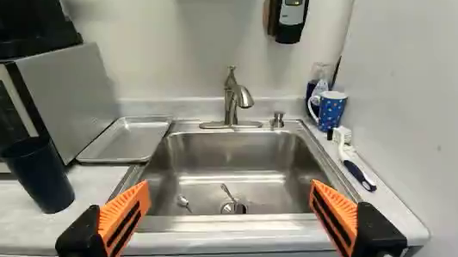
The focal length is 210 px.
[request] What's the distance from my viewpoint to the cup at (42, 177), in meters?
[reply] 0.437m
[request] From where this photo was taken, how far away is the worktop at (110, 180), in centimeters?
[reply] 58.2cm
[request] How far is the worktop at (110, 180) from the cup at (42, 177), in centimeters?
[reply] 16.3cm
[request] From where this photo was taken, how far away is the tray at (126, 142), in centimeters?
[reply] 75.7cm
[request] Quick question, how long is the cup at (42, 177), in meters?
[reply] 0.185m
